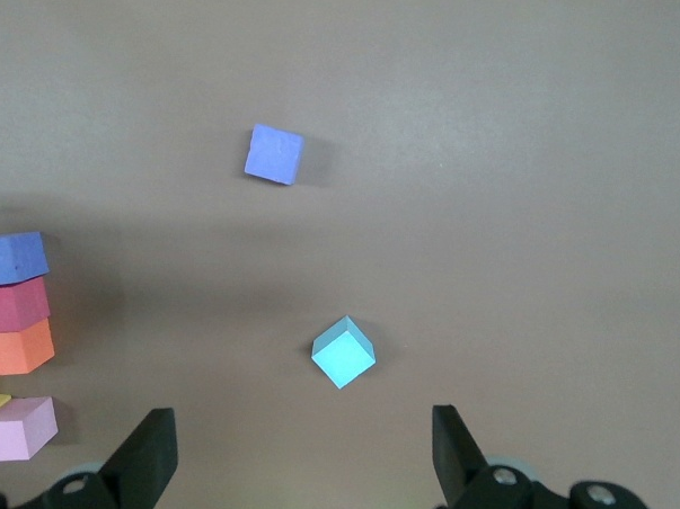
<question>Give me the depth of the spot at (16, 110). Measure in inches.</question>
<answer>22.1</answer>
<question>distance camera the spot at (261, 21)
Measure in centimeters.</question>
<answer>54.2</answer>
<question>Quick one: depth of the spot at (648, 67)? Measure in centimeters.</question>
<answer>55.4</answer>
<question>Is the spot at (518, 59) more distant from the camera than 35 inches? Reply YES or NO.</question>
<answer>NO</answer>
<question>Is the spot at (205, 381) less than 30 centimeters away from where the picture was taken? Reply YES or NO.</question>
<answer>NO</answer>
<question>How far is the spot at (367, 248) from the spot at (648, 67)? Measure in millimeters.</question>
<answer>426</answer>
